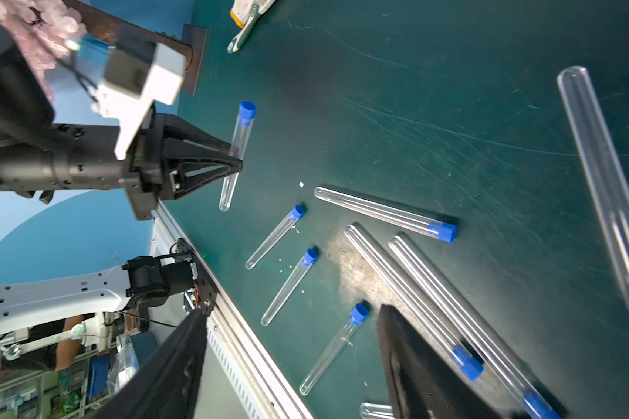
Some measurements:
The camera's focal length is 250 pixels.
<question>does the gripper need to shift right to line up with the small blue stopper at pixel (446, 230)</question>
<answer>Yes.</answer>
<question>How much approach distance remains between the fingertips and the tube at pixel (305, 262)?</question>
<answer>Roughly 192 millimeters.</answer>
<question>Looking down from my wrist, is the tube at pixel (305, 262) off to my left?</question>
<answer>No.</answer>
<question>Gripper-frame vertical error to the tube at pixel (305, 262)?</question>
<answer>In gripper coordinates, the vertical correction needed to align with the tube at pixel (305, 262) is 151 millimeters down.</answer>
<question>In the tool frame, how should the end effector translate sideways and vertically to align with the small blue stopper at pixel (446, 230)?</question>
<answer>Move the gripper 140 millimeters to the right and 47 millimeters down.</answer>
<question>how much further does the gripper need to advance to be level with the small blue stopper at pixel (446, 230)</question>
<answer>Close to 119 millimeters.</answer>
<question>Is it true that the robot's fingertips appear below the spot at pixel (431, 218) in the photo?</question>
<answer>Yes.</answer>
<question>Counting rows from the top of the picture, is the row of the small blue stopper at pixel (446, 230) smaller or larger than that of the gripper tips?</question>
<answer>The row number is smaller for the small blue stopper at pixel (446, 230).</answer>
